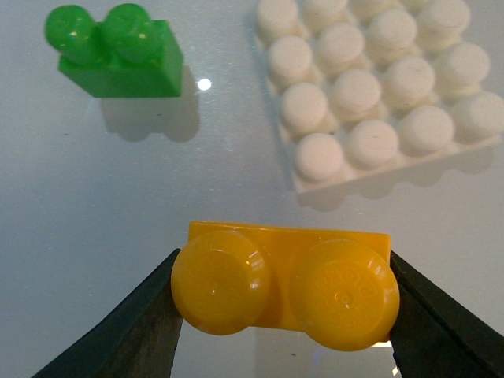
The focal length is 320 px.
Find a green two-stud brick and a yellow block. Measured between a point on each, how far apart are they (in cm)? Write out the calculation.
Green two-stud brick: at (119, 51), depth ~ 16.4 cm
Yellow block: at (287, 287), depth ~ 8.8 cm
Gap in the image plane ~ 12.9 cm
Depth gap = 16.4 - 8.8 = 7.6 cm
Total distance = sqrt(gap in the image plane**2 + depth gap**2) = sqrt(12.9**2 + 7.6**2) = 15.0 cm
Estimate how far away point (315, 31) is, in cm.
19.4
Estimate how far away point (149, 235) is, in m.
0.199
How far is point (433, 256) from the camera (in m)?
0.188
